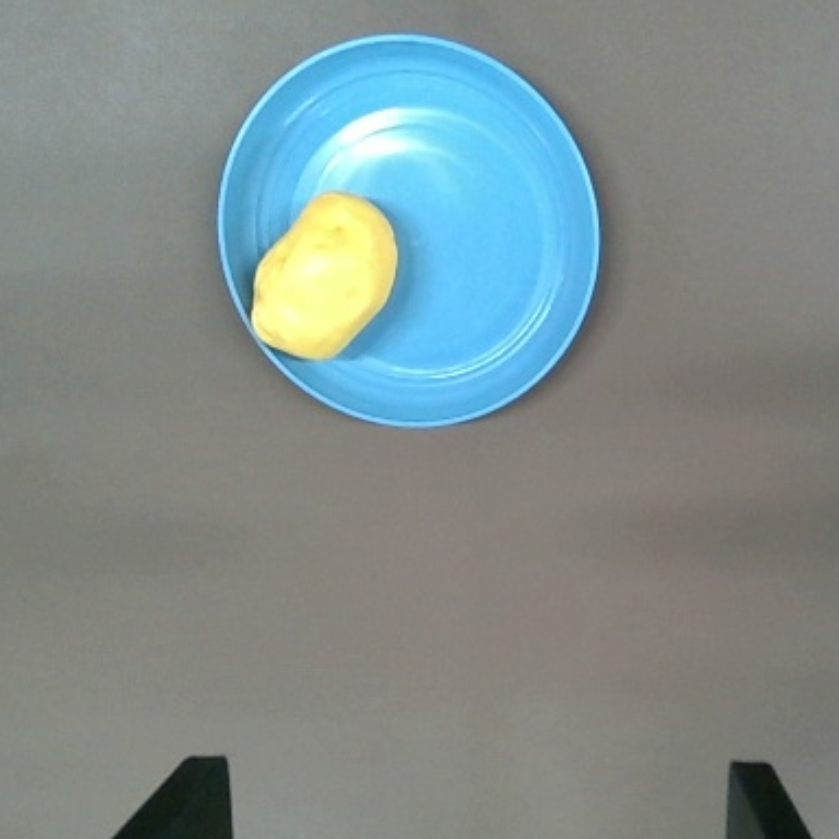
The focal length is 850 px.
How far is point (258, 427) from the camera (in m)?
0.497
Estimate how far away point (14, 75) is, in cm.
43.6
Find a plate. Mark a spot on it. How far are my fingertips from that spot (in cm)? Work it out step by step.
Where the fingertips would meet: pixel (487, 781), depth ~ 16.4 cm
Plate: pixel (418, 125), depth ~ 44.3 cm
Ahead = object depth - fingertip depth = 44.3 - 16.4 = 27.9 cm
Right of the fingertips ~ -5.5 cm
Down from the fingertips ~ -24.2 cm
Total distance = sqrt(ahead**2 + right**2 + down**2) = sqrt(27.9**2 + (-5.5)**2 + (-24.2)**2) = 37.3 cm
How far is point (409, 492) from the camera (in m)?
0.510
